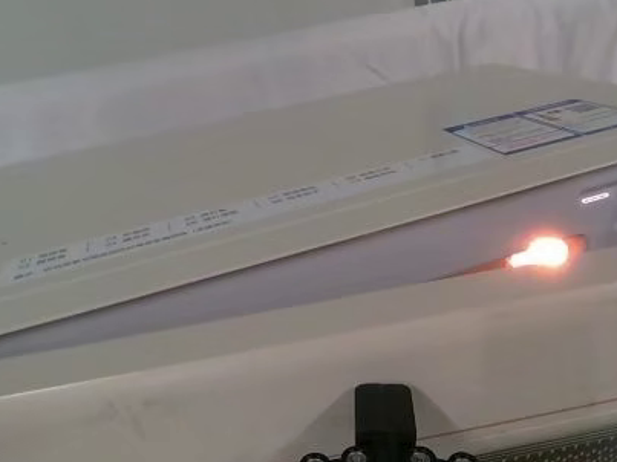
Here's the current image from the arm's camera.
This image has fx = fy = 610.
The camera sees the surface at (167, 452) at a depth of 17.7 centimetres.
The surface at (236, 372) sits 17.3 centimetres from the camera.
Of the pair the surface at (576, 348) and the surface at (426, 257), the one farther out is the surface at (426, 257).
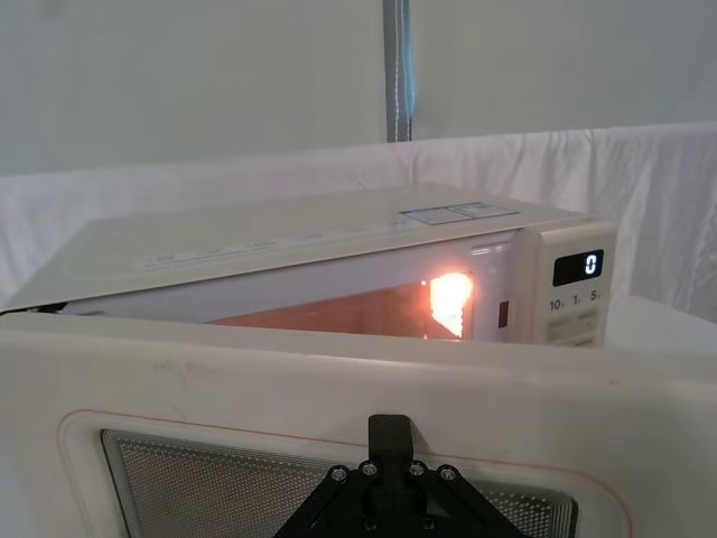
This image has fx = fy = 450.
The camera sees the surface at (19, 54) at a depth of 68.3 centimetres.
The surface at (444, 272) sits 33.3 centimetres from the camera.
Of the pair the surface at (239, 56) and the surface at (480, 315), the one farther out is the surface at (239, 56).
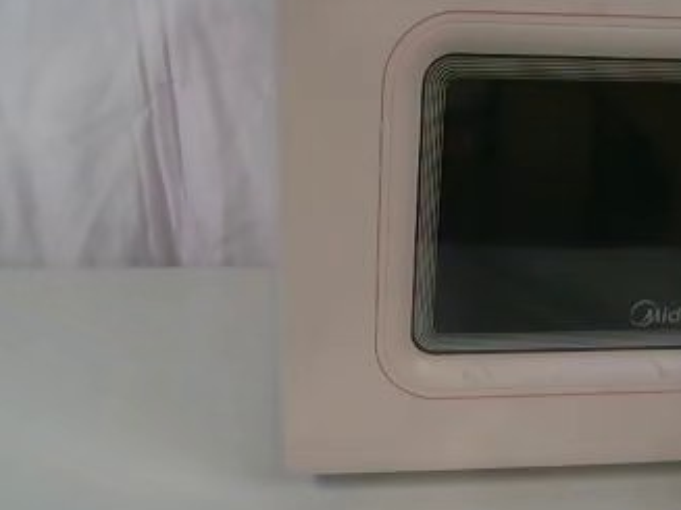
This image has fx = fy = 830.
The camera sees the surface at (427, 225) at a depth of 32.5 centimetres.
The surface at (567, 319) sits 35.0 centimetres from the camera.
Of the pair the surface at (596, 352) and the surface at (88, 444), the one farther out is the surface at (88, 444).
